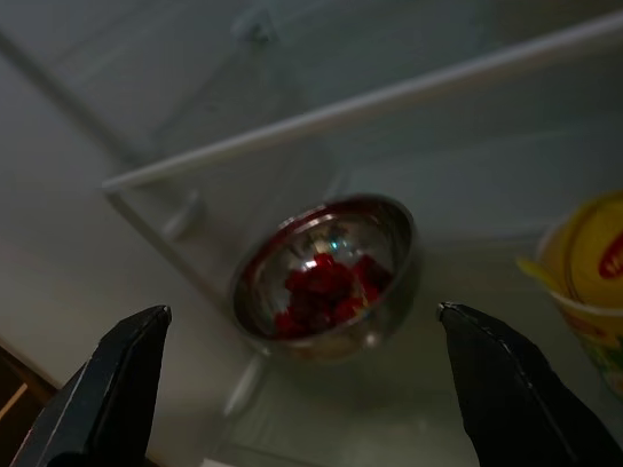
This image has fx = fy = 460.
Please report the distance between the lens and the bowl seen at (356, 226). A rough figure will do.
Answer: 41 cm
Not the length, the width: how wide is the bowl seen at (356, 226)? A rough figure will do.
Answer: 16 cm
